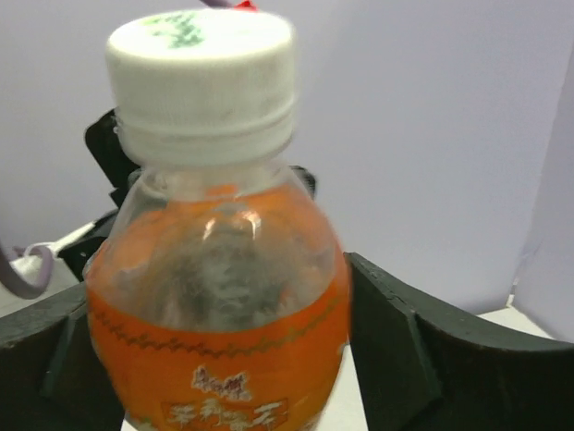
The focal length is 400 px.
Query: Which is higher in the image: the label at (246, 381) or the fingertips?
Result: The fingertips
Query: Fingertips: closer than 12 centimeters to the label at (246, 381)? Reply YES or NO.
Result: YES
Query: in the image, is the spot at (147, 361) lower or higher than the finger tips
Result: Lower
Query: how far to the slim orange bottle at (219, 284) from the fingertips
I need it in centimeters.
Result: Roughly 6.0 centimeters
